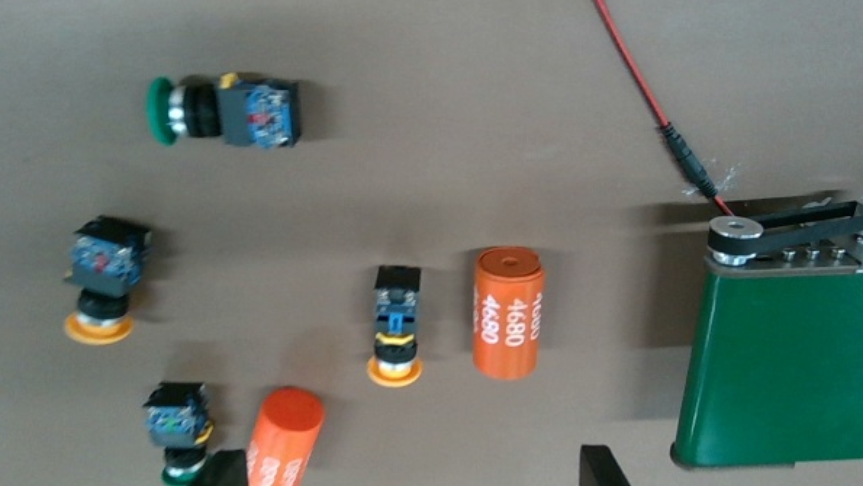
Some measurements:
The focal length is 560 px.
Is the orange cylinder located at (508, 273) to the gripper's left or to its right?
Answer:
right
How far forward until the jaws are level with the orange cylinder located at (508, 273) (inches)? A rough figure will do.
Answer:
about 8 in
